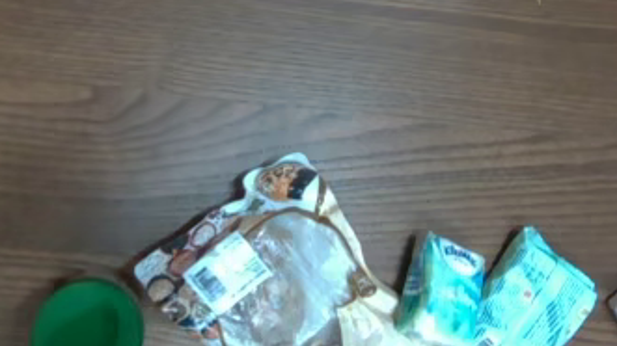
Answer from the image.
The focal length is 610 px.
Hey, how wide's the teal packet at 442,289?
About 5.2 cm across.

